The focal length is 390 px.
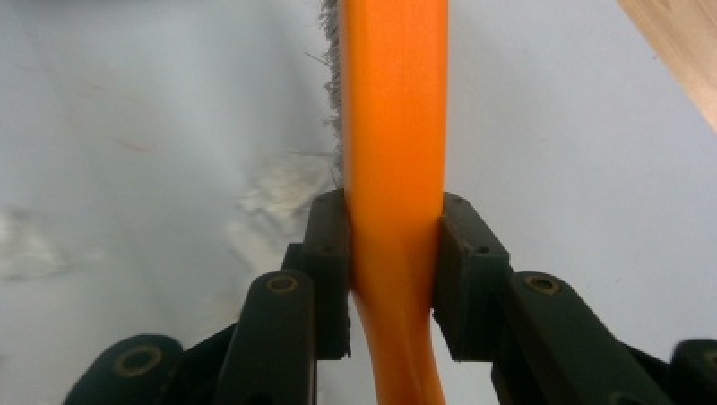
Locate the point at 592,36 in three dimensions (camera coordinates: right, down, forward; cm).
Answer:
(13.5, -9.6, 22.5)

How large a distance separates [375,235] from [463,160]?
130mm

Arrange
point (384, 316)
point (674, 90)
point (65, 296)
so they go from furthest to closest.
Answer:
point (674, 90) > point (65, 296) > point (384, 316)

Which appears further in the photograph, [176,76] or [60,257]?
[176,76]

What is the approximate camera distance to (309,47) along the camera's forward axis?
0.21 metres

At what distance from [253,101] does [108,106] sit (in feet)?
0.24

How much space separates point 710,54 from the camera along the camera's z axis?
25.3cm

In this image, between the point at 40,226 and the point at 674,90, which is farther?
the point at 674,90

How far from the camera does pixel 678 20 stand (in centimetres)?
25.6

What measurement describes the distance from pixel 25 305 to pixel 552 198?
0.857 feet

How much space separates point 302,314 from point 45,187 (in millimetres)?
190

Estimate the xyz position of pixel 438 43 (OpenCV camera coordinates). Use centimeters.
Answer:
(1.7, -3.3, 8.1)

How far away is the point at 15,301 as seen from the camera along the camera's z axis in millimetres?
175

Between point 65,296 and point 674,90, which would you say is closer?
point 65,296

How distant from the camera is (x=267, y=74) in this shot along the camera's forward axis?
20.5 centimetres

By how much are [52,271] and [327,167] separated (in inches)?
5.43

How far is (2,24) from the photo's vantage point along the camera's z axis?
0.20m

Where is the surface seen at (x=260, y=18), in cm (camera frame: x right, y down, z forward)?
(-5.3, -10.1, 21.1)

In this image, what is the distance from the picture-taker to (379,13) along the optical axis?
7.8 cm

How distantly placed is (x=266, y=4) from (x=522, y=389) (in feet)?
0.71

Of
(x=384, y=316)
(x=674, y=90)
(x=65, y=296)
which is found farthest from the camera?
(x=674, y=90)

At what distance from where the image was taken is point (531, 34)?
0.729 feet

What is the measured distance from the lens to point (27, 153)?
0.19m
